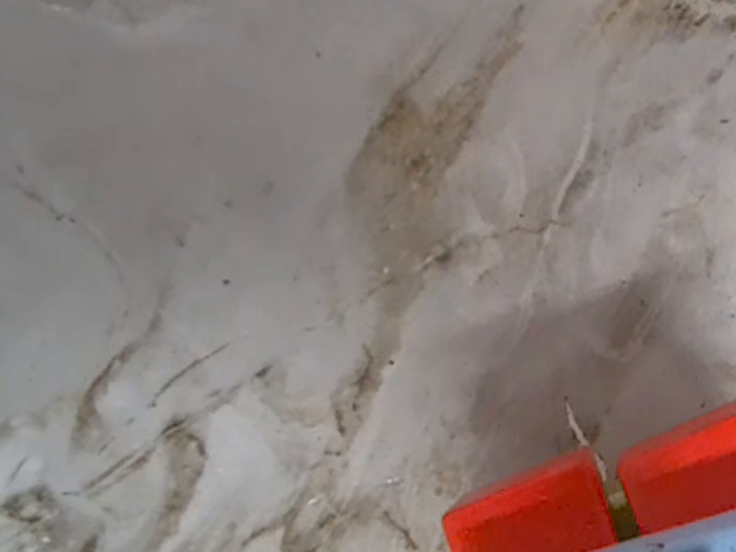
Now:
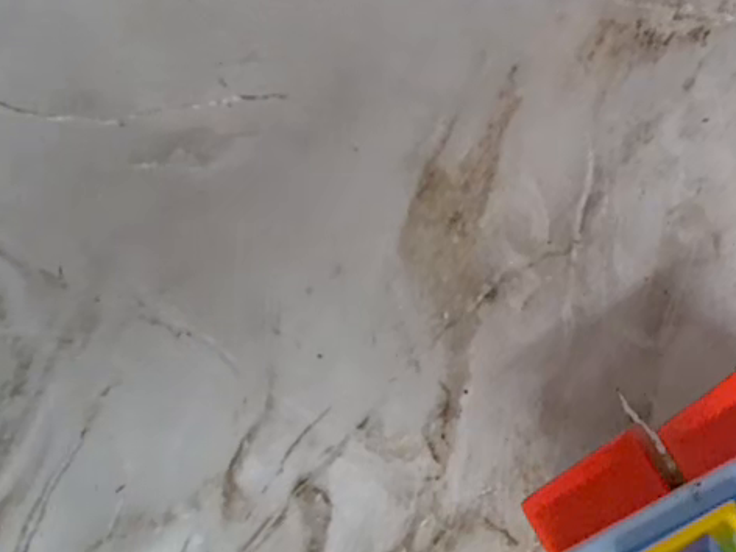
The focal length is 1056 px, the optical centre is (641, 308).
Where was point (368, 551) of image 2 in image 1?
[240, 520]
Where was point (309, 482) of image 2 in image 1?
[185, 425]
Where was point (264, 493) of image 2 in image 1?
[127, 426]
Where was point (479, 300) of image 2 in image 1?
[428, 261]
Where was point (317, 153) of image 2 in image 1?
[270, 45]
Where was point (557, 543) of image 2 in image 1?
out of view
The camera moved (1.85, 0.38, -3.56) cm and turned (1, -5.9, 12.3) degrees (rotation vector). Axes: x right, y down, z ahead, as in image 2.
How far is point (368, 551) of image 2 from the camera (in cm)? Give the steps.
Same point in image 1: (240, 520)
Lens distortion: small, but non-square pixels can throw off triangulation
Depth by eye: about 28.0 cm
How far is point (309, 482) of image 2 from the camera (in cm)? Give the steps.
Same point in image 1: (185, 425)
Lens distortion: small, but non-square pixels can throw off triangulation
Depth by eye: about 28.3 cm
